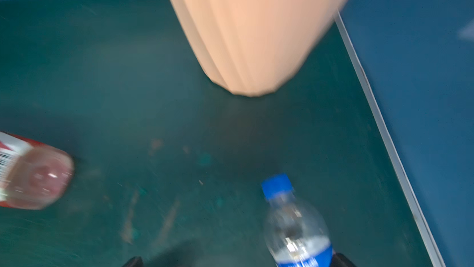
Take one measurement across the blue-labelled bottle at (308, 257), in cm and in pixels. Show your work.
Real span ~ 5.0 cm
Edge pixels: (277, 266), (332, 251)
Span in pixels = sqrt((332 - 277)**2 + (266 - 251)**2) = 57 px
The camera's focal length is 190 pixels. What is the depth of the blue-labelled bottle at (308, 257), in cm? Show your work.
Depth = focal length * real span / span in pixels = 190 * 5.0 / 57 = 16.7 cm
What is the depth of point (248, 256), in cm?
22.0
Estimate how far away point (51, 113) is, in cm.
27.2
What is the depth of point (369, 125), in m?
0.26
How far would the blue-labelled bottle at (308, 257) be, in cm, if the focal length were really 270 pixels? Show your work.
Depth = focal length * real span / span in pixels = 270 * 5.0 / 57 = 23.7 cm
